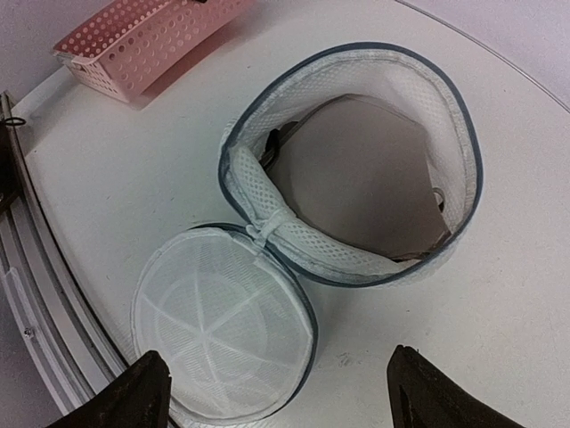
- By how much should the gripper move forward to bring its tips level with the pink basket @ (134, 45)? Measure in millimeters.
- About 297mm along the axis.
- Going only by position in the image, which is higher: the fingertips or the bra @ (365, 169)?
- The bra @ (365, 169) is higher in the image.
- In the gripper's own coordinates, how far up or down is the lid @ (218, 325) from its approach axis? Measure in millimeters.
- You'd move 73mm down.
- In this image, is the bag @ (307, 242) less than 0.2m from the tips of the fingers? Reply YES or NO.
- YES
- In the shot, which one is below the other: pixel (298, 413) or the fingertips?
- In the shot, pixel (298, 413) is below the fingertips.
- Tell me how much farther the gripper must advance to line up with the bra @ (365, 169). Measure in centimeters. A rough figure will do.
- Still 13cm.
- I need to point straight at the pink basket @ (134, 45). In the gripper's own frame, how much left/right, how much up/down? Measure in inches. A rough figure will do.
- It's 7in left and 5in up.
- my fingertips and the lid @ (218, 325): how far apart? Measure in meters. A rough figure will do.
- About 0.12m from the lid @ (218, 325).
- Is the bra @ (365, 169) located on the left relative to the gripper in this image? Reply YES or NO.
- NO
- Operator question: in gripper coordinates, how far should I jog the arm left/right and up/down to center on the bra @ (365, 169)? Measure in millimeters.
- Go 58mm right and 27mm up.
